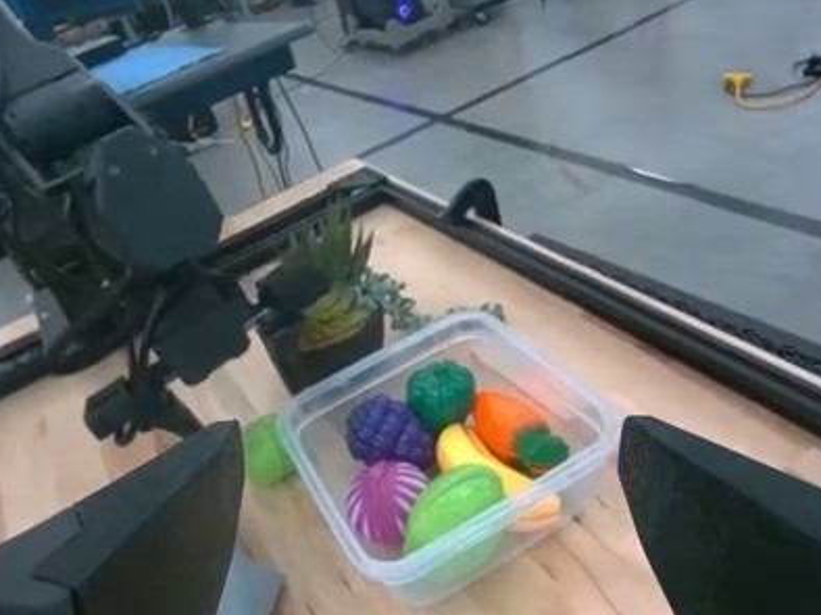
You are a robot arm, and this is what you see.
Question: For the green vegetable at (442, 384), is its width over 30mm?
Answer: yep

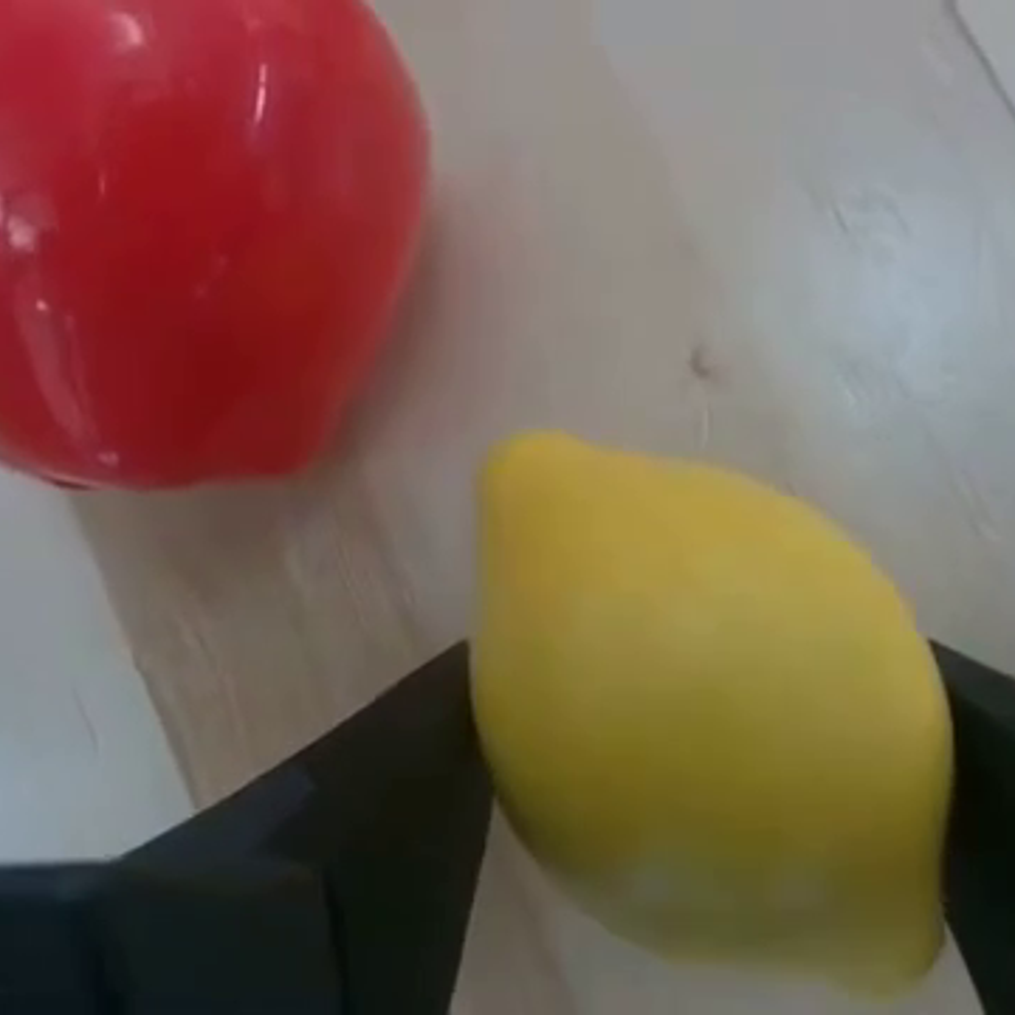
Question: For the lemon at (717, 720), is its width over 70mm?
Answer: nope

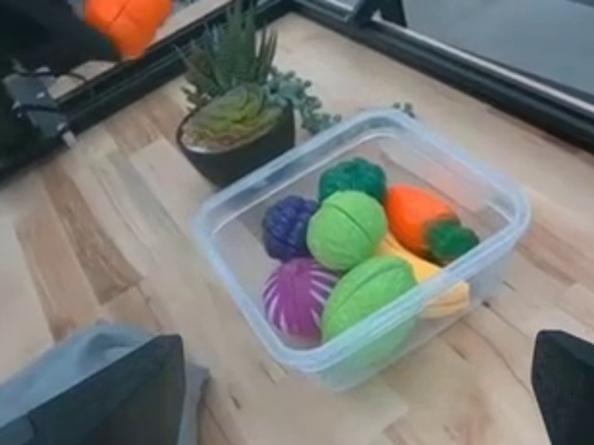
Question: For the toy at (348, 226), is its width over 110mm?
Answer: nope

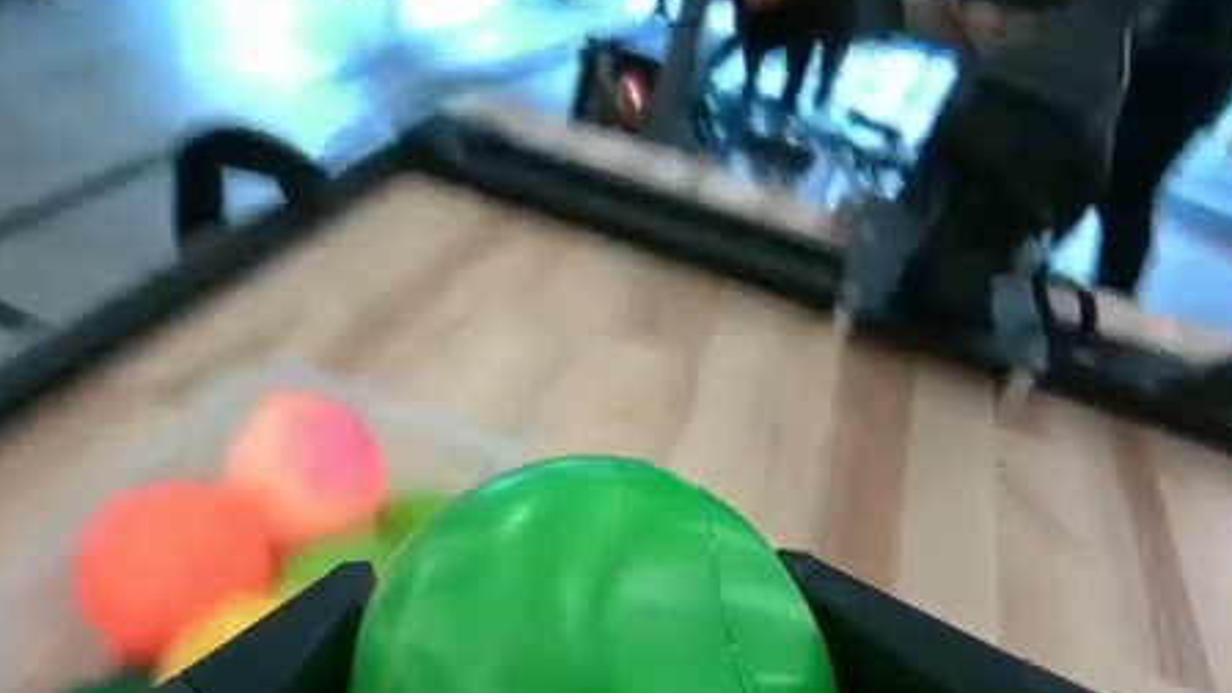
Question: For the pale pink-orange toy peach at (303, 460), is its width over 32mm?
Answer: yep

